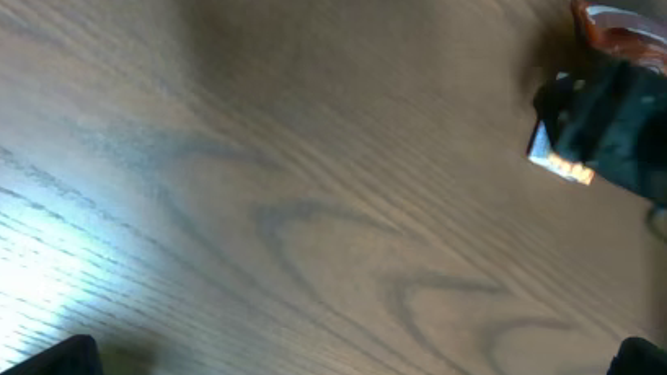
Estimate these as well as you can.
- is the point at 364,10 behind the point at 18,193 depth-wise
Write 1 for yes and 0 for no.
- 1
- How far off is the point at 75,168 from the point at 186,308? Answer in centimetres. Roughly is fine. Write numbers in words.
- eleven centimetres
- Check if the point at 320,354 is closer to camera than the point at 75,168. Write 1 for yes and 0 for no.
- 0
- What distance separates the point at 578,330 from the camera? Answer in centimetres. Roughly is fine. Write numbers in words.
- forty-six centimetres
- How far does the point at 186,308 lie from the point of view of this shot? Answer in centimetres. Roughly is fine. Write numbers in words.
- thirty-five centimetres
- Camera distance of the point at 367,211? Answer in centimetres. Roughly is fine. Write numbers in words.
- thirty-eight centimetres
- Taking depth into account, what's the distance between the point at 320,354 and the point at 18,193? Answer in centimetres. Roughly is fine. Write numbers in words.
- twenty-two centimetres
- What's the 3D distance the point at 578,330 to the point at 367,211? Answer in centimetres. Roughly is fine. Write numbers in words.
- twenty-four centimetres
